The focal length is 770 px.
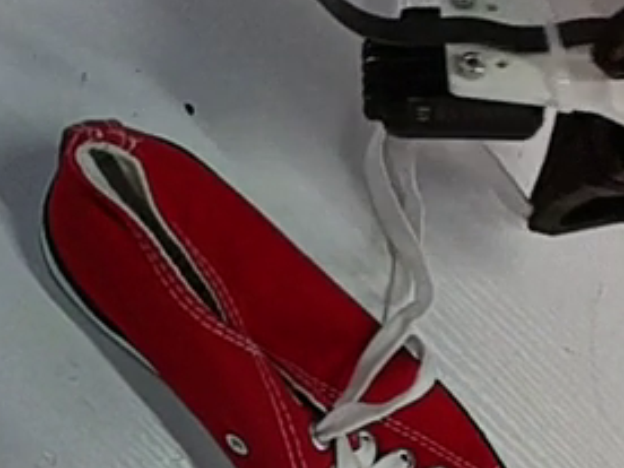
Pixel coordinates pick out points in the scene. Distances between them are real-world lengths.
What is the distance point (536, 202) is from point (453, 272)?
1.83 inches

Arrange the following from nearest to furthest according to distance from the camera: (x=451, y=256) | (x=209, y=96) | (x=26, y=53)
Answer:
1. (x=26, y=53)
2. (x=209, y=96)
3. (x=451, y=256)

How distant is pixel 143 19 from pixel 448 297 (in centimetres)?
16.7

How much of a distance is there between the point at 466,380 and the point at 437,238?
60 mm

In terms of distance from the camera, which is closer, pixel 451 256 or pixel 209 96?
pixel 209 96

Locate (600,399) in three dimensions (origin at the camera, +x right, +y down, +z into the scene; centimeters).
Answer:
(13.5, 7.4, 33.6)

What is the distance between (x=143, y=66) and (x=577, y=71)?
6.53 inches

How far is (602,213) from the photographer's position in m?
0.286

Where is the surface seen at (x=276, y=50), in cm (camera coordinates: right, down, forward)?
(-1.3, -7.6, 31.4)

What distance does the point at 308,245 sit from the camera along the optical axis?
298 millimetres

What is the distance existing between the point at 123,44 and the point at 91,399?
137 mm

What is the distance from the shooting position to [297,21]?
1.054ft

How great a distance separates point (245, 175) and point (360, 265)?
5.7 cm

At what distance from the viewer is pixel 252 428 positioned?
22.1 centimetres

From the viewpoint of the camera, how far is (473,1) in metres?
0.213

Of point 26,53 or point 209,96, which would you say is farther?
point 209,96

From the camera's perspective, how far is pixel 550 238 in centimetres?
34.5

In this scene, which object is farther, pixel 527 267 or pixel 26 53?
pixel 527 267

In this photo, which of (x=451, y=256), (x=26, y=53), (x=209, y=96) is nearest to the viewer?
(x=26, y=53)

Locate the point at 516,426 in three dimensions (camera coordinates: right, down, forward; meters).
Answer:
(0.089, 0.080, 0.315)

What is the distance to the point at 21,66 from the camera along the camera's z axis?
27.2cm

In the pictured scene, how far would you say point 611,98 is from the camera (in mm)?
204

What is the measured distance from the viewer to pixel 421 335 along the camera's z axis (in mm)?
308
